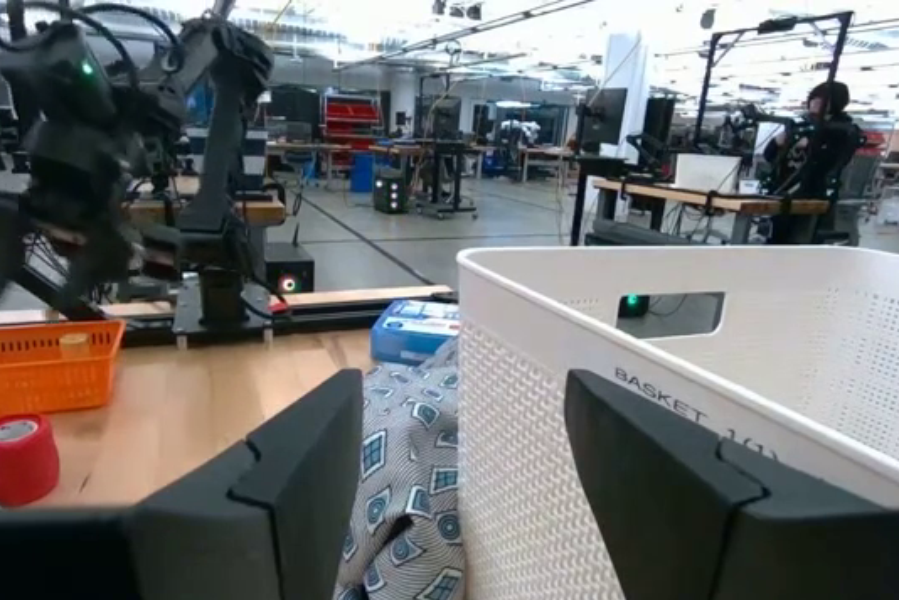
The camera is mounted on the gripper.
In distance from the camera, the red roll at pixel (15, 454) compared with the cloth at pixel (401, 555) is farther.
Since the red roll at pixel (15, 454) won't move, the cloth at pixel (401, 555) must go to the left in the image to meet it.
